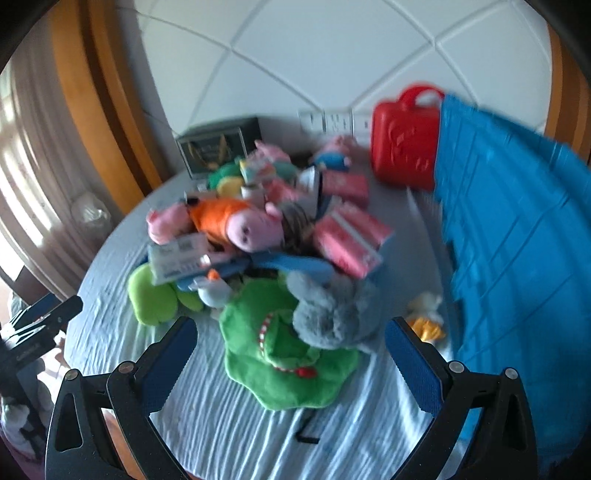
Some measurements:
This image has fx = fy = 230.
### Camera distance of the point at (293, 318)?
That's 30.2 cm.

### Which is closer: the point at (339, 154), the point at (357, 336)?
The nearer one is the point at (357, 336).

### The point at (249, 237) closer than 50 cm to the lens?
yep

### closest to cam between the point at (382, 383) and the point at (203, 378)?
That would be the point at (382, 383).

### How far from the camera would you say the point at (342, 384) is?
Somewhere near 28.3 cm.

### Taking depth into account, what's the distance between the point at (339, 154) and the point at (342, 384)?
It's about 52.4 cm.

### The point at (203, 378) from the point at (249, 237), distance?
It's about 24.6 cm.

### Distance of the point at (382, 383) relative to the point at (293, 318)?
The distance is about 16.8 cm.

